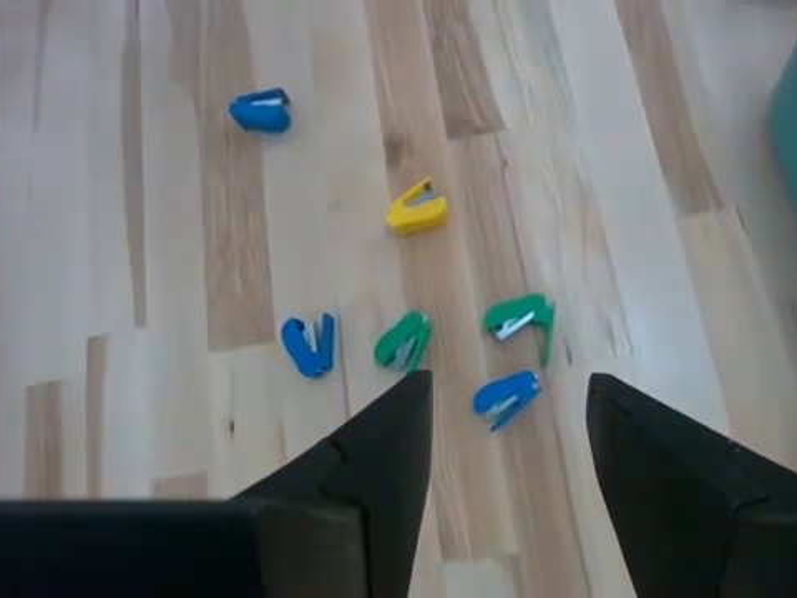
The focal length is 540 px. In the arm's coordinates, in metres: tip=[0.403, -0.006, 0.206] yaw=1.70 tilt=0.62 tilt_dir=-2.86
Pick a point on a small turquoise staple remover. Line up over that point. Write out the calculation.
Small turquoise staple remover: pixel (505, 396)
Spot straight below the gripper: (520, 424)
Error right in the picture: about -0.008 m
Error up in the picture: about 0.015 m
Picture right, in the arm's axes = (cos(yaw), sin(yaw)) = (cos(1.70), sin(1.70)) = (-0.129, 0.992)
Picture up, in the arm's axes = (-sin(yaw), cos(yaw)) = (-0.992, -0.129)
Move = error right * picture right + error up * picture up = -0.008 * (-0.129, 0.992) + 0.015 * (-0.992, -0.129) = (-0.014, -0.010) m
Target = tip + move = (0.403, -0.006) + (-0.014, -0.010) = (0.389, -0.016) m
Distance to move = sqrt((-0.014)^2 + (-0.010)^2) = 0.017 m
Already lined up (within 0.02 m)? 0.017 < 0.02, so yes
